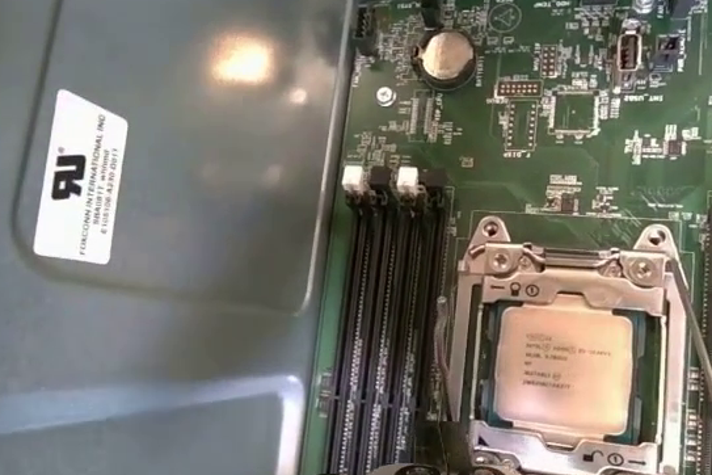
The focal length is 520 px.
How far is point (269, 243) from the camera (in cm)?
16.7
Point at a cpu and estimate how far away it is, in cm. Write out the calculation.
Position in the image: (564, 369)
Endpoints: (495, 361), (632, 378)
Span in pixels = √((632 − 495)² + (378 − 361)²) = 138 px
Actual span ≈ 4.4 cm
Distance from the camera = focal length × actual span ÷ span in pixels = 520 × 4.4 ÷ 138 = 16.6 cm
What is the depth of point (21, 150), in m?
0.085
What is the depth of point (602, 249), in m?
0.177
